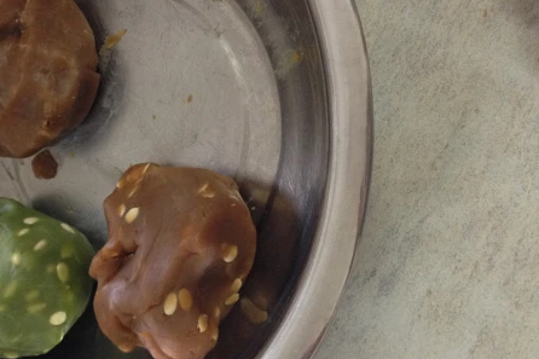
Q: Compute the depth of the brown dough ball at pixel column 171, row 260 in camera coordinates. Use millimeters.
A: 442
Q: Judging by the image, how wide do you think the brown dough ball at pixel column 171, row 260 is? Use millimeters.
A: 90
